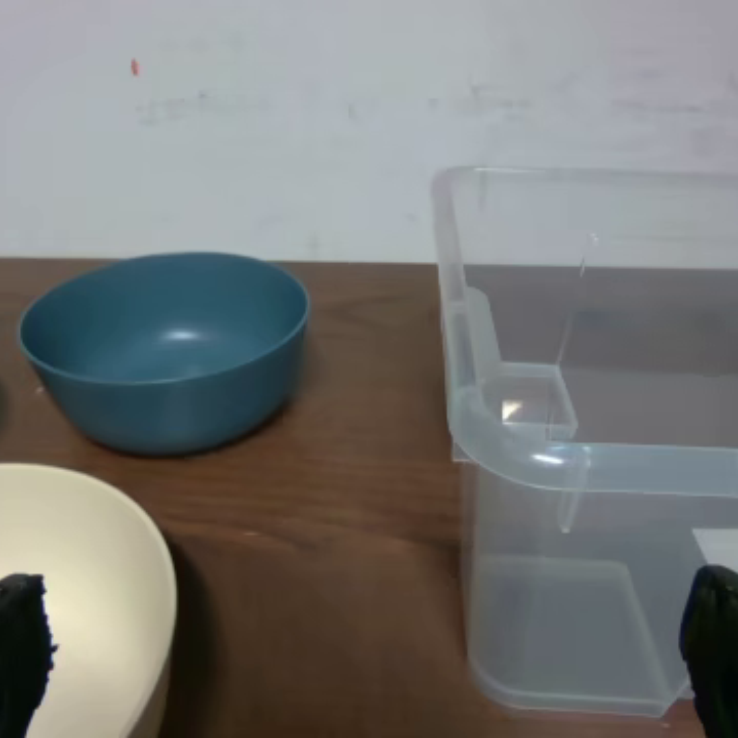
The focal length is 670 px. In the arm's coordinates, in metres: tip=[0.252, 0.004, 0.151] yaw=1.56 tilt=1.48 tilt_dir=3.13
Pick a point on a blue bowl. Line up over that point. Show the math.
Blue bowl: at (165, 337)
Where the gripper would land: below the picture
Offset right in the picture ≈ -0.130 m
Offset up in the picture ≈ 0.352 m
Picture right, in the arm's axes = (cos(yaw), sin(yaw)) = (cos(1.56), sin(1.56)) = (0.011, 1.000)
Picture up, in the arm's axes = (-sin(yaw), cos(yaw)) = (-1.000, 0.011)
Move = offset right · picture right + offset up · picture up = -0.130 · (0.011, 1.000) + 0.352 · (-1.000, 0.011) = (-0.353, -0.126) m
Target = tip + move = (0.252, 0.004) + (-0.353, -0.126) = (-0.101, -0.122) m
Length of the move = √((-0.353)² + (-0.126)²) = 0.375 m
Lined up to begin with (within 0.02 m)? 0.375 ≥ 0.02, so no
